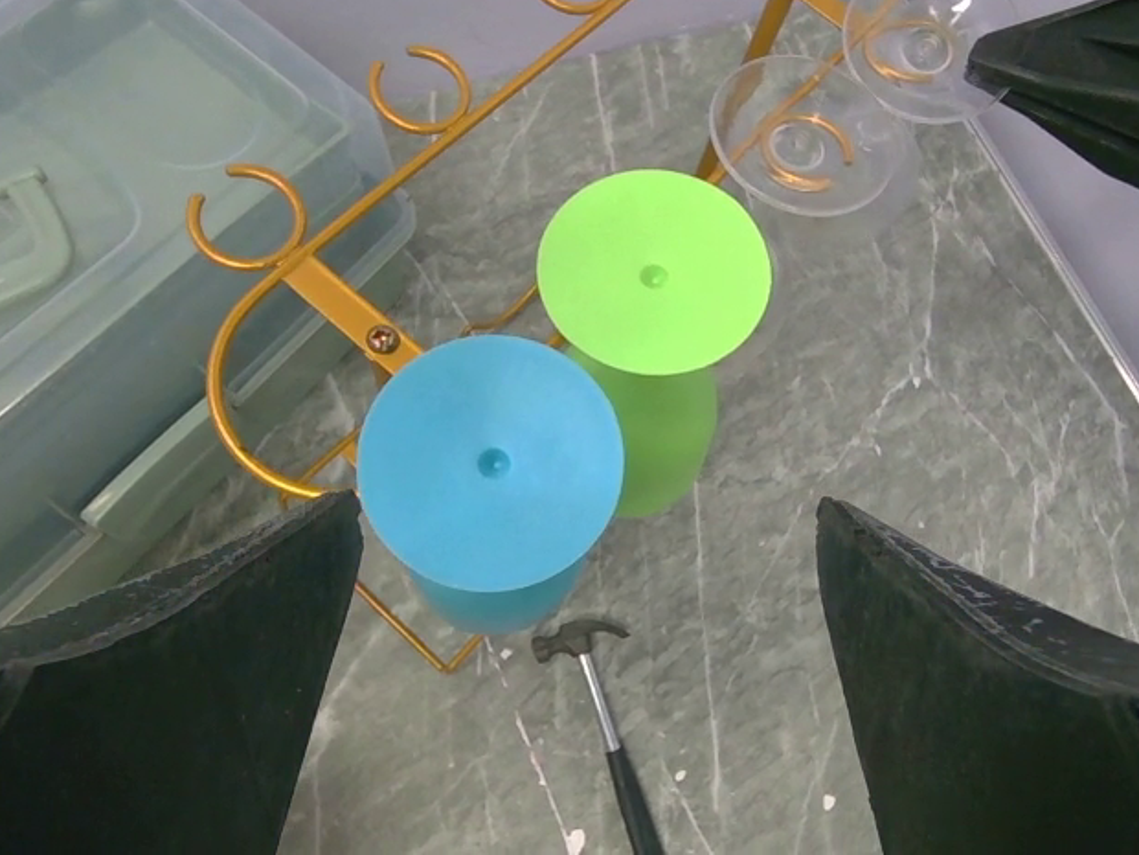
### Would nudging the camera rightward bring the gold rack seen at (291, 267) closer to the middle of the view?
No

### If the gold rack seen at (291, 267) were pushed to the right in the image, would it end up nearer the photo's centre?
Yes

